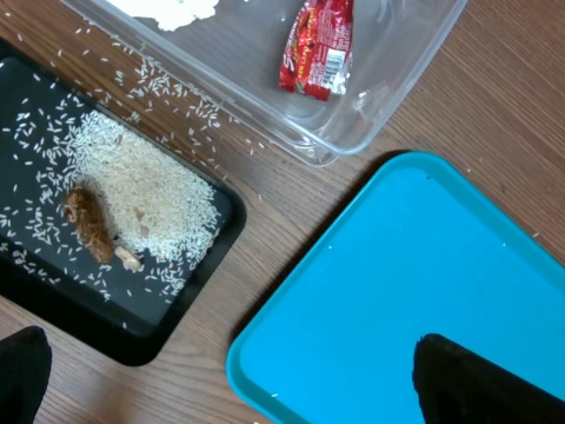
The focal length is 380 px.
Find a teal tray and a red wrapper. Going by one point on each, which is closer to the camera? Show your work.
Teal tray: at (423, 265), depth ≈ 38.6 cm
Red wrapper: at (318, 47), depth ≈ 32.1 cm
Compare the depths: 32.1 < 38.6
Closer to the camera: red wrapper
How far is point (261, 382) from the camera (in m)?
0.394
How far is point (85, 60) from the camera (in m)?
0.337
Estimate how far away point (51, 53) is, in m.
0.334
